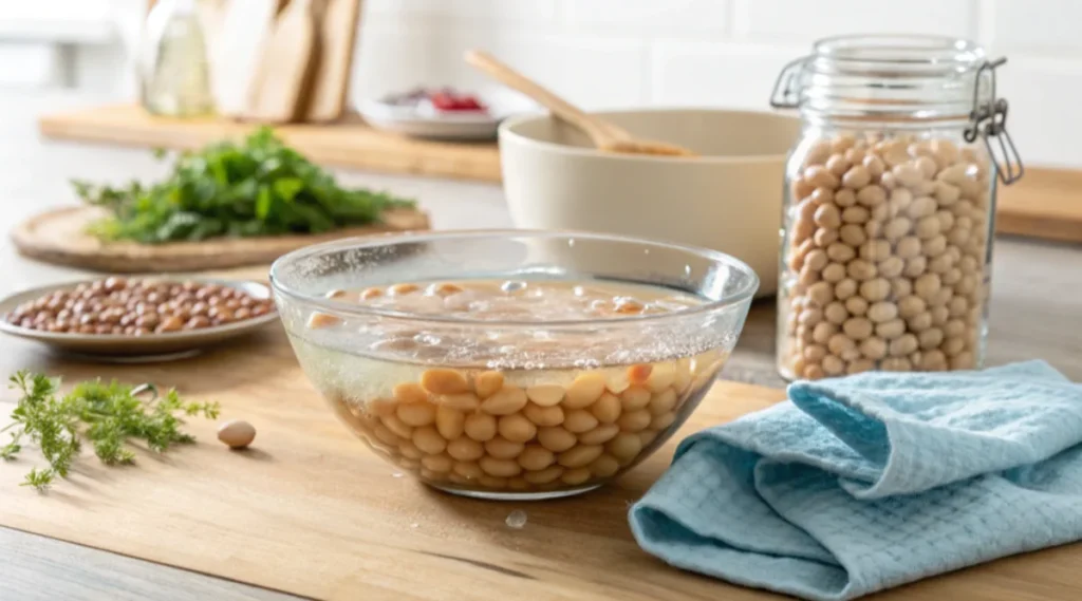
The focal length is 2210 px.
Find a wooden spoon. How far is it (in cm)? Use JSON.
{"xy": [572, 112], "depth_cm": 146.3}
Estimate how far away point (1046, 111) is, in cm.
205.7
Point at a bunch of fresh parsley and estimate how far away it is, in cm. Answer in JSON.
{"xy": [235, 198], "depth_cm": 153.4}
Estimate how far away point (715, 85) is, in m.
2.261
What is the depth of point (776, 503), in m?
1.043
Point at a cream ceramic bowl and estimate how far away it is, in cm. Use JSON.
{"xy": [657, 183], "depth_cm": 134.7}
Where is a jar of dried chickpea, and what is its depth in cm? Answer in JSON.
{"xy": [891, 204], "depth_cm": 119.5}
